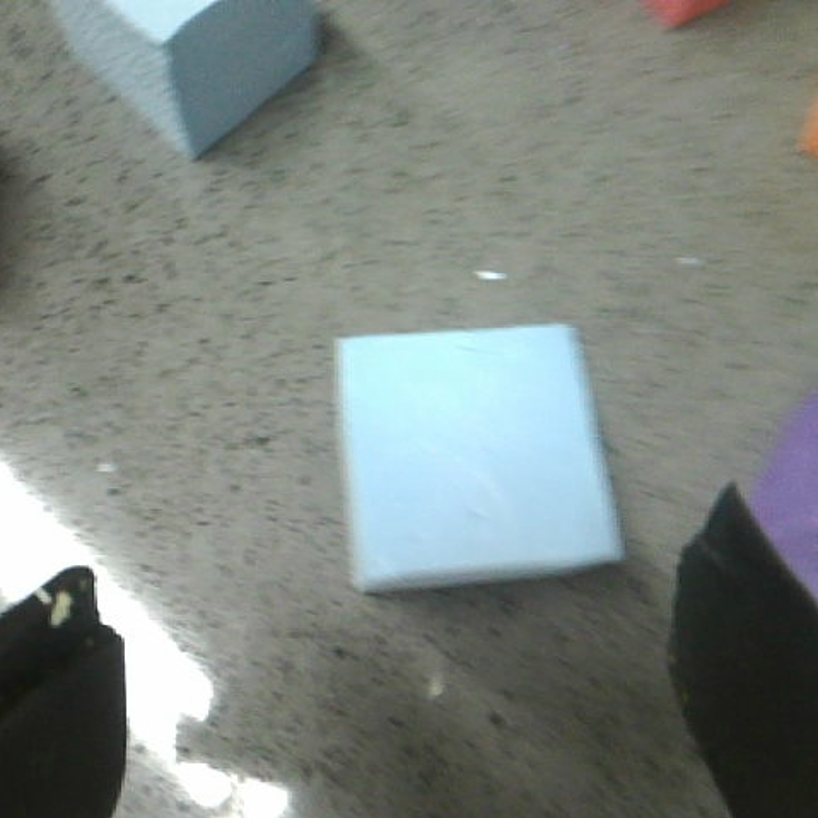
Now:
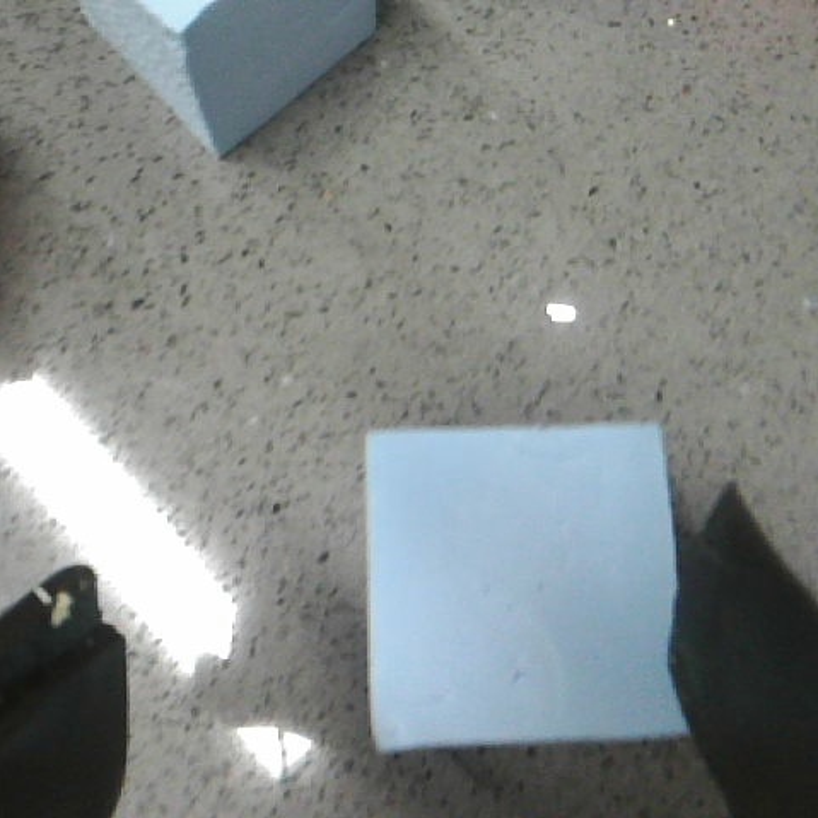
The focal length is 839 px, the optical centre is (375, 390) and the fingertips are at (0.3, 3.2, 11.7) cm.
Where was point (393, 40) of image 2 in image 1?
[331, 65]
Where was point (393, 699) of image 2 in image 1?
[378, 539]
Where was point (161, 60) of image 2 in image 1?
[144, 73]
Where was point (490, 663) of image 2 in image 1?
[450, 509]
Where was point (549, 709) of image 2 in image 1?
[500, 541]
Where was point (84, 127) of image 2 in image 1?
[74, 138]
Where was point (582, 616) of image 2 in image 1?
[520, 469]
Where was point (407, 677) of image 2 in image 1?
[386, 522]
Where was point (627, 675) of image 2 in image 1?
[560, 511]
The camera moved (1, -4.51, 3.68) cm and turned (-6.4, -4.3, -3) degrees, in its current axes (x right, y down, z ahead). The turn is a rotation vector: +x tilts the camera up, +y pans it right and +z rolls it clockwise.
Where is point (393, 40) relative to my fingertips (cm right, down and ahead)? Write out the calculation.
Match in image 1: (331, 65)
Lens distortion: small
With the camera's turn undone = (331, 65) rotated by (6.4, 4.3, 3) degrees = (414, -48)
Parallax in y = -48 - 40 = -88 px
Pixels from centre = -48 - 390 = -438 px
Depth = (focal length * move down - pixels from centre * move ahead) / parallax = (839 * (-4.51) - (-438) * 3.68) / (-88) = (-3783.89 - (-1611.84)) / (-88) = -2172.05 / (-88) = 24.7 cm
Right of the camera = (x - centre x) * depth / focal length = (393 - 375) * 24.7 / 839 = 0.5 cm
Down from the camera = (y - centre y) * depth / focal length = (40 - 390) * 24.7 / 839 = -10.3 cm
Offset = (right, down, depth) - fingertips = (0.5, -10.3, 24.7) - (0.3, 3.2, 11.7) = (0.2, -13.5, 13.0) cm
Is that point where the fingertips would close? no
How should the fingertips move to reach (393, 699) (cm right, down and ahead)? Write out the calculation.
Match in image 1: (378, 539)
Lens distortion: small
With the camera's turn undone = (378, 539) rotated by (6.4, 4.3, 3) degrees = (435, 446)
Parallax in y = 446 - 699 = -253 px
Pixels from centre = 446 - 390 = 56 px
Depth = (focal length * move down - pixels from centre * move ahead) / parallax = (839 * (-4.51) - 56 * 3.68) / (-253) = (-3783.89 - 206.08) / (-253) = -3989.97 / (-253) = 15.8 cm
Right of the camera = (x - centre x) * depth / focal length = (393 - 375) * 15.8 / 839 = 0.3 cm
Down from the camera = (y - centre y) * depth / focal length = (699 - 390) * 15.8 / 839 = 5.8 cm
Offset = (right, down, depth) - fingertips = (0.3, 5.8, 15.8) - (0.3, 3.2, 11.7) = (0.0, 2.6, 4.1) cm
Is that point where the fingertips would close? no
